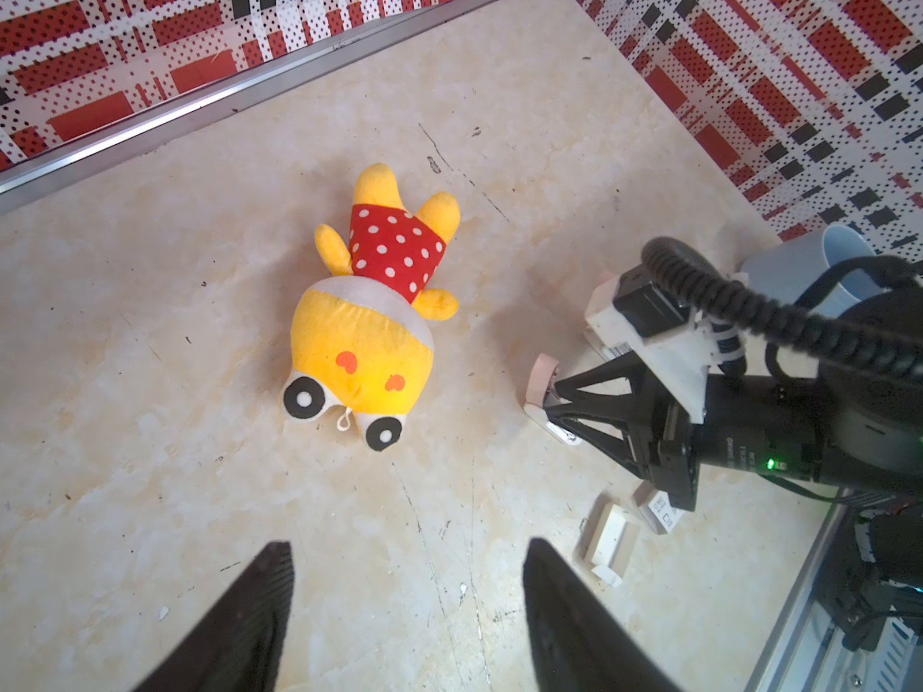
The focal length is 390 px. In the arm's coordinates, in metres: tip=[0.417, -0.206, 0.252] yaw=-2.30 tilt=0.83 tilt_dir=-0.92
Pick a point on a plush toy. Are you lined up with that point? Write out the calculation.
Plush toy: pixel (361, 339)
Going straight down, the gripper lands at: (341, 515)
Error right in the image ≈ 0.004 m
Error up in the image ≈ 0.111 m
Image right, in the arm's axes = (cos(yaw), sin(yaw)) = (cos(-2.30), sin(-2.30)) = (-0.666, -0.746)
Image up, in the arm's axes = (-sin(yaw), cos(yaw)) = (0.746, -0.666)
Move = error right · image right + error up · image up = 0.004 · (-0.666, -0.746) + 0.111 · (0.746, -0.666) = (0.080, -0.077) m
Goal = tip + move = (0.417, -0.206) + (0.080, -0.077) = (0.497, -0.283) m
Distance to move = √(0.080² + (-0.077)²) = 0.111 m
Lined up (within 0.02 m)? 0.111 ≥ 0.02, so no
